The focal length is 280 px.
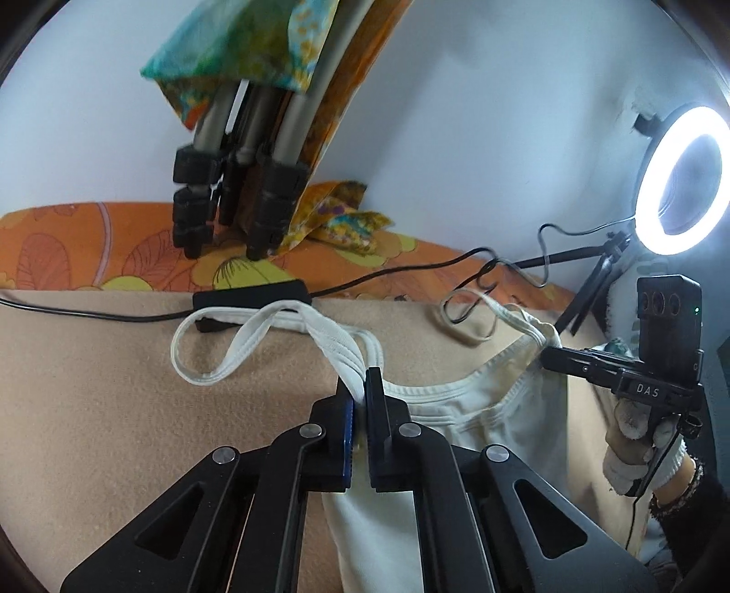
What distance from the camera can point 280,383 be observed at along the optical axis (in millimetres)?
130

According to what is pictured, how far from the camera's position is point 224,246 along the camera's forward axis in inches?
6.63

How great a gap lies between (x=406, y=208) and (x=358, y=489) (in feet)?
0.691

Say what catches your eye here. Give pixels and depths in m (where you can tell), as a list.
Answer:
- adapter box (250, 296): 0.143 m
- lit ring light (680, 182)
- orange floral sheet (68, 241)
- folded tripod (278, 182): 0.132 m
- beige blanket (113, 411)

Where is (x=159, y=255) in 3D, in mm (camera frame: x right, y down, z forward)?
(-127, -30, 142)

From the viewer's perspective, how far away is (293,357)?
141 mm

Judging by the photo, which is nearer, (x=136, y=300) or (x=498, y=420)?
(x=136, y=300)

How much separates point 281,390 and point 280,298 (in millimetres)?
50

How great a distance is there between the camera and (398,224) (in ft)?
0.798

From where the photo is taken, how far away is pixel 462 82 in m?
0.149

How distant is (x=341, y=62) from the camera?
97mm

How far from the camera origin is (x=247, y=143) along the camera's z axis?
11.6cm

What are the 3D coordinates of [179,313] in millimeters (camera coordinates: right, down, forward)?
(-96, 5, 126)

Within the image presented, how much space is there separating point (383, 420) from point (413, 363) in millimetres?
96

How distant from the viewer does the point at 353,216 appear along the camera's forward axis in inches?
8.25

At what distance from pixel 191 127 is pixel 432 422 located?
199 millimetres

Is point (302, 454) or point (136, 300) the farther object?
point (136, 300)

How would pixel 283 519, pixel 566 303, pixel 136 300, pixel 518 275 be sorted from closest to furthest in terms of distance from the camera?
pixel 283 519, pixel 136 300, pixel 518 275, pixel 566 303
